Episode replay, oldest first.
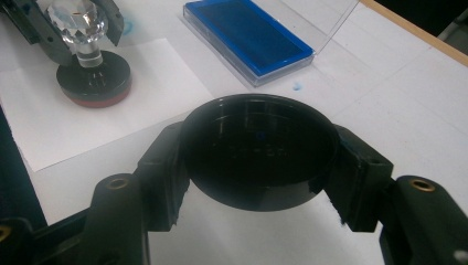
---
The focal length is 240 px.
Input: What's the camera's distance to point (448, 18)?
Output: Depth: 50.3 in.
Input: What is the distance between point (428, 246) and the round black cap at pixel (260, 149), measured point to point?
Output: 2.7 in or so.
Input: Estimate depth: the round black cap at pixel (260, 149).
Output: Depth: 4.3 in.
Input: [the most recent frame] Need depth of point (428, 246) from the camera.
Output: 2.0 in from the camera.
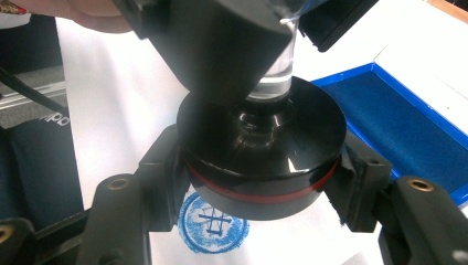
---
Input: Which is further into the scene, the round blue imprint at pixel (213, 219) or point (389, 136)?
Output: I'd go with point (389, 136).
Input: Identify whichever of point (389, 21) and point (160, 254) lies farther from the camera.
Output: My answer is point (389, 21).
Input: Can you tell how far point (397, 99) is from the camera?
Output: 8.2 in.
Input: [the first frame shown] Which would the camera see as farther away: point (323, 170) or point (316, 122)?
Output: Point (316, 122) is the more distant one.
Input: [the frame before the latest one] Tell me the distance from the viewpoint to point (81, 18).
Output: I'd say 6.0 in.
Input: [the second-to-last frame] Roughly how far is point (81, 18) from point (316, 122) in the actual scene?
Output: ~6.2 in
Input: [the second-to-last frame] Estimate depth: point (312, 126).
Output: Looks like 4.4 in.
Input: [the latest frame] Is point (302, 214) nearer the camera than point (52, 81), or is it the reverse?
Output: Point (302, 214) is closest.
